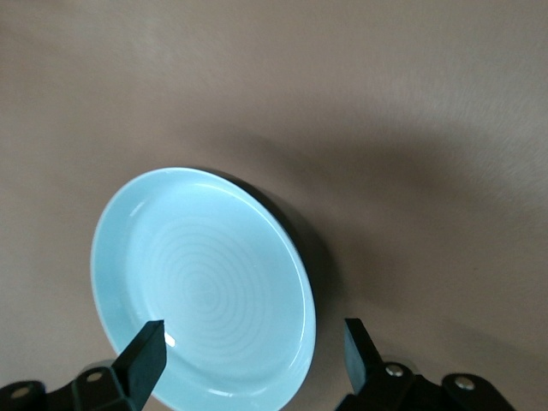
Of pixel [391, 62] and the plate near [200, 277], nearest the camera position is pixel [391, 62].
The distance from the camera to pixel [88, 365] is 0.317 m.
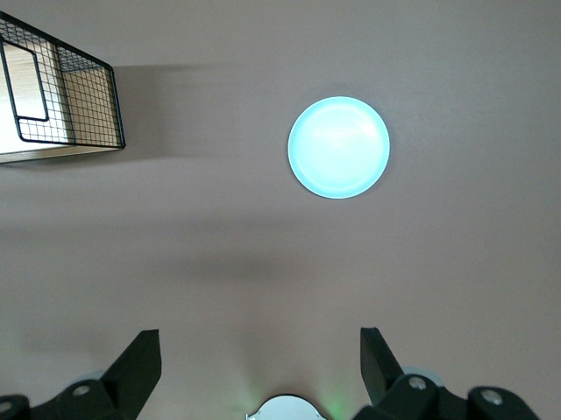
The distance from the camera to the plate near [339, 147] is 0.633 m.
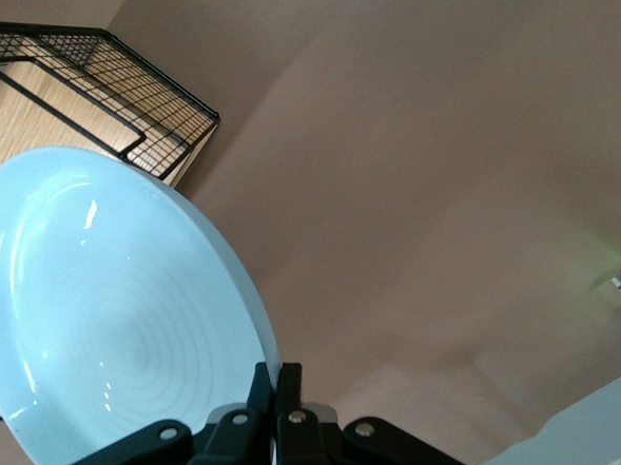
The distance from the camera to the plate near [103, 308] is 0.188 m.
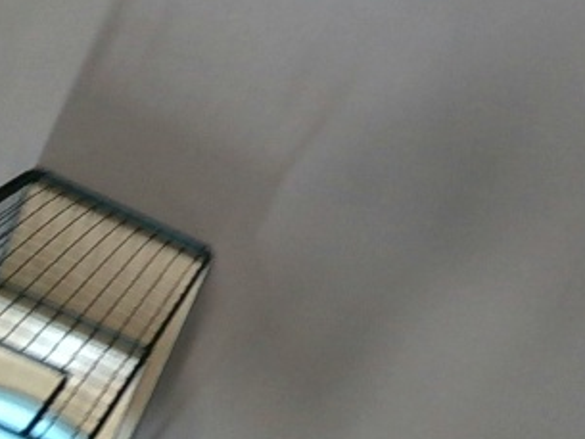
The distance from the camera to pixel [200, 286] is 0.625 m.
